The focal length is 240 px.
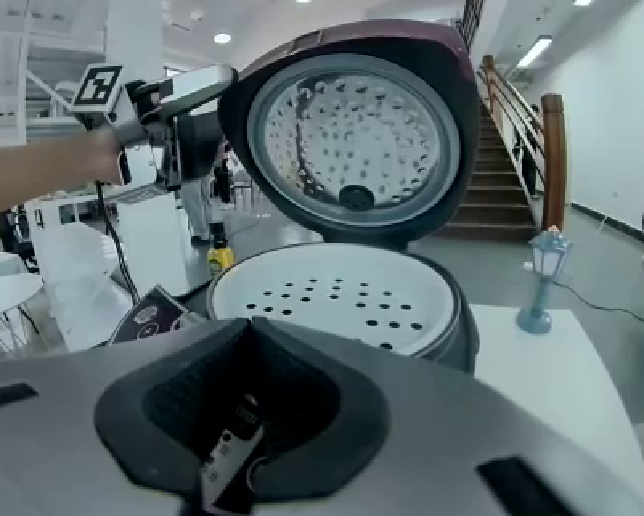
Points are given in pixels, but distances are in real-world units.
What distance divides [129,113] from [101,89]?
2.04 inches

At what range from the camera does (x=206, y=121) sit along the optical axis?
0.746ft

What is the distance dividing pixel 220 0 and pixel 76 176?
757.7 centimetres

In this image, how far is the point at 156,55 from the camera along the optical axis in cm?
75.7

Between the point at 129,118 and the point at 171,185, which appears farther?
the point at 171,185

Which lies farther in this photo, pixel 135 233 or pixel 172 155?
pixel 135 233

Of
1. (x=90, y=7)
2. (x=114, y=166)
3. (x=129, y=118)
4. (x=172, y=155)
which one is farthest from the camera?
(x=90, y=7)

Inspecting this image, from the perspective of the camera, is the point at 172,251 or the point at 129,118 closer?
the point at 129,118

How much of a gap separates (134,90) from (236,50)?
8.610 metres

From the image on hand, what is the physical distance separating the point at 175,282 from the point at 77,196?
720 millimetres

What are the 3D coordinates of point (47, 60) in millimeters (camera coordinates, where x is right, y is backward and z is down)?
(-1465, -472, -1026)

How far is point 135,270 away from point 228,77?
4.167ft

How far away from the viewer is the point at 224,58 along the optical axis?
570.2 cm

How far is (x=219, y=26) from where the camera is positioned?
4505 millimetres

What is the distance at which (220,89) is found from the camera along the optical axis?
172 mm

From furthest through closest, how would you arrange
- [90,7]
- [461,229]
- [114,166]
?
[461,229] > [90,7] > [114,166]

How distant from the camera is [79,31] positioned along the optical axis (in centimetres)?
84.4

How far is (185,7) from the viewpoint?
323.8 centimetres

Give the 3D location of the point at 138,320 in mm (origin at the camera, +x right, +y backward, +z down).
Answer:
(-130, -149, 54)

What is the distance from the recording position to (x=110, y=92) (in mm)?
134

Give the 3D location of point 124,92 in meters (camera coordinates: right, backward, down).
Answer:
(-0.177, -0.138, -0.148)

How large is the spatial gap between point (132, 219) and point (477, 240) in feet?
9.160

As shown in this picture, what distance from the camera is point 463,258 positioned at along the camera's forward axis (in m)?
1.987
